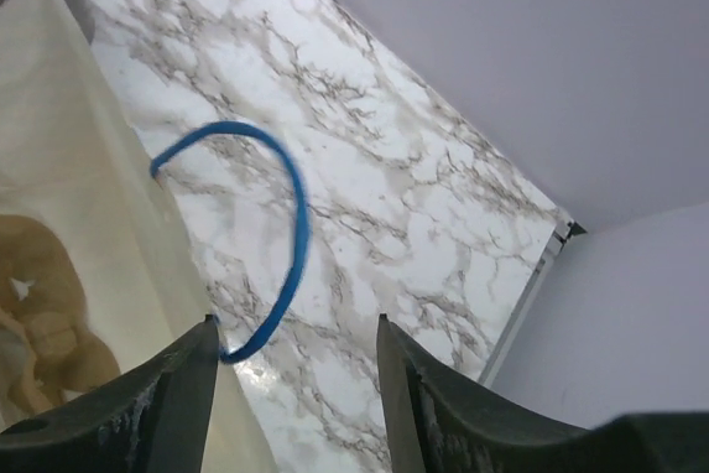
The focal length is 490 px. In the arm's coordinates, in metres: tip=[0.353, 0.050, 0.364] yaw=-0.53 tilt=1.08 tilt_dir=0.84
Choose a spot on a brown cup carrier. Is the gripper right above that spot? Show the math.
Brown cup carrier: at (6, 248)
Spot straight below the gripper: (188, 349)
Offset right in the picture ≈ -0.157 m
Offset up in the picture ≈ 0.086 m
Picture right, in the arm's axes = (cos(yaw), sin(yaw)) = (cos(-0.53), sin(-0.53)) = (0.863, -0.506)
Picture up, in the arm's axes = (-sin(yaw), cos(yaw)) = (0.506, 0.863)
Move = offset right · picture right + offset up · picture up = -0.157 · (0.863, -0.506) + 0.086 · (0.506, 0.863) = (-0.092, 0.154) m
New position = tip + move = (0.353, 0.050) + (-0.092, 0.154) = (0.261, 0.204) m
Distance to move = √((-0.092)² + 0.154²) = 0.179 m
Lined up (within 0.02 m)? 0.179 ≥ 0.02, so no
